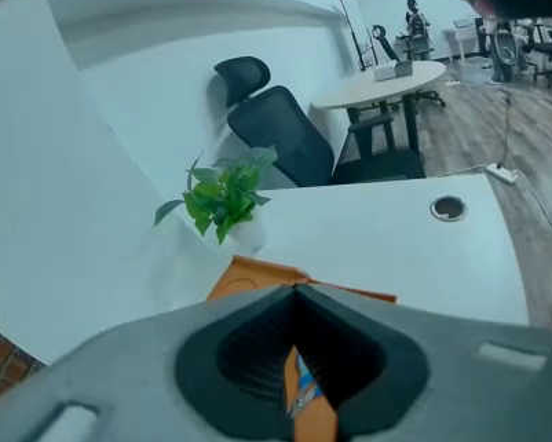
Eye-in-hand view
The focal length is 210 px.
Measured from the camera, the surface at (164, 39) is 20.4 inches away.
Measured from the camera, the surface at (167, 19) is 19.8 inches away.
Measured from the camera, the surface at (340, 280) is 12.6 inches away.
Measured from the camera, the surface at (372, 179) is 36.7 inches away.
Measured from the camera, the surface at (131, 252) is 15.0 inches away.
Measured from the camera, the surface at (276, 128) is 32.7 inches away.
The distance between the lens and the surface at (146, 113) is 21.1 inches.
